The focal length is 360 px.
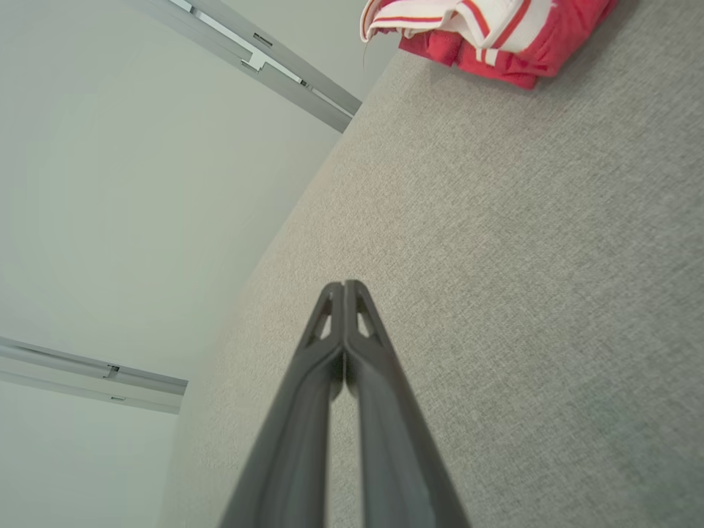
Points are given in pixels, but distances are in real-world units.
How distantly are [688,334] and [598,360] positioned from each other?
2.9cm

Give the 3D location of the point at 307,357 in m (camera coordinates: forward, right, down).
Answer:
(0.078, -0.010, 0.020)

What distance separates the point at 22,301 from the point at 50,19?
0.729 m

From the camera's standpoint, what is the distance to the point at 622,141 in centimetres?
15.8

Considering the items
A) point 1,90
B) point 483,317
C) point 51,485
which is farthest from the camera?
point 51,485

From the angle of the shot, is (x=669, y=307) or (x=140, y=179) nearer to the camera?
(x=669, y=307)

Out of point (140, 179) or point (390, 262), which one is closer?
point (390, 262)

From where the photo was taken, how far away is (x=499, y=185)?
200mm

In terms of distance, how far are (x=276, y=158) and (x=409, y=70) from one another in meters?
0.484

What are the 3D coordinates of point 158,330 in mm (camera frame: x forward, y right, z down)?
(1034, -571, 195)

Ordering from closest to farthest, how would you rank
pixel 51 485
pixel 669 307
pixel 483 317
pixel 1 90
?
1. pixel 669 307
2. pixel 483 317
3. pixel 1 90
4. pixel 51 485

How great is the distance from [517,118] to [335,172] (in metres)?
0.230

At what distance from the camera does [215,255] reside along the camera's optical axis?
35.63 inches

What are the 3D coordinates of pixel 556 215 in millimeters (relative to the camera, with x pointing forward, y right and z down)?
(170, 93, -22)

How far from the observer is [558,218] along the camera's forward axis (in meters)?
0.169

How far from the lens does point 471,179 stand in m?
0.217

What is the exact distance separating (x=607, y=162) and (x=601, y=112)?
2.7 centimetres

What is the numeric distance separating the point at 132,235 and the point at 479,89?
2.801 ft

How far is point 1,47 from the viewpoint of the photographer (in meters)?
0.565

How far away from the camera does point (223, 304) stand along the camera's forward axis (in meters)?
1.005

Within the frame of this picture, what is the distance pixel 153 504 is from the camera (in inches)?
34.02

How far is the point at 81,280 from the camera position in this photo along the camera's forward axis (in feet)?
2.928

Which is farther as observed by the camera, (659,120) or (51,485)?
(51,485)
